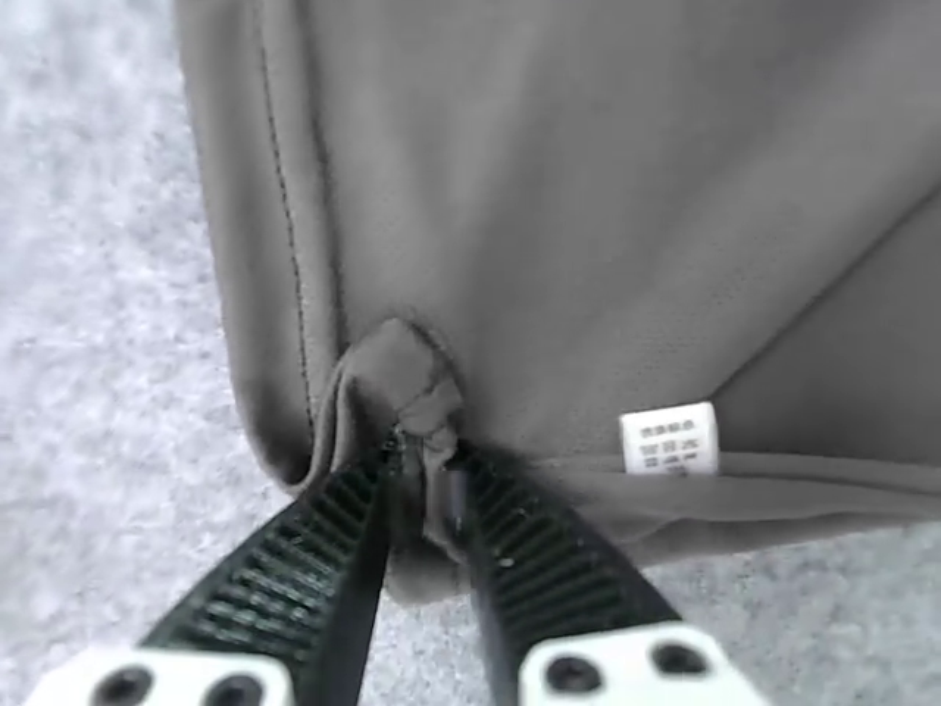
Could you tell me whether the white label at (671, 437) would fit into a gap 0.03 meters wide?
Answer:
Yes.
